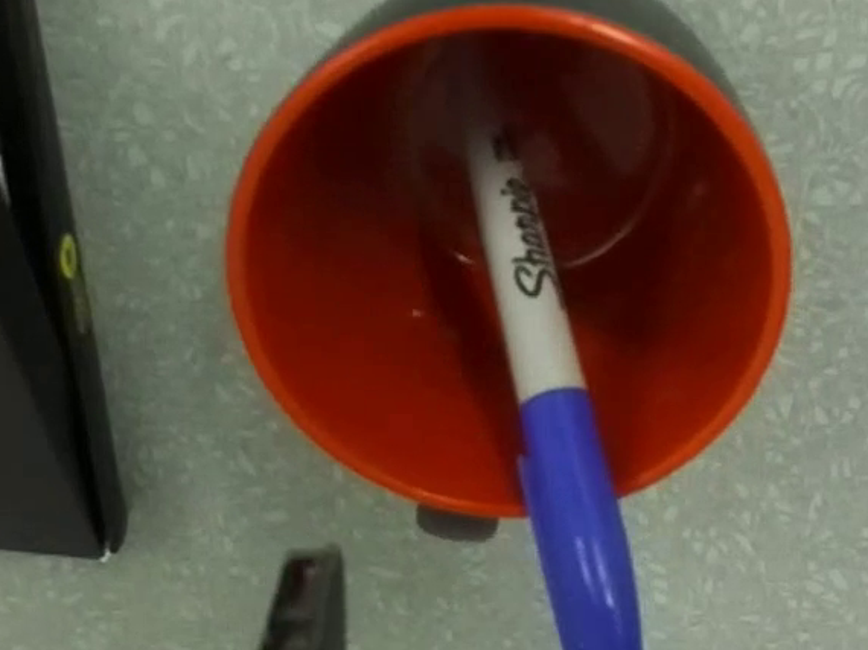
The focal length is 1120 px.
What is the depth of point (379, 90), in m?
0.21
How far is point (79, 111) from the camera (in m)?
0.26
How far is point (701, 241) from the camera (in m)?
0.21
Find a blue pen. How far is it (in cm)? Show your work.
Location: (580, 535)
Edge pixels: (519, 425), (592, 407)
Size in pixels = √((592 - 519)² + (425 - 407)²) = 75 px
True size ≈ 1.3 cm
Distance from the camera = focal length × true size / size in pixels = 1120 × 1.3 / 75 = 19.4 cm
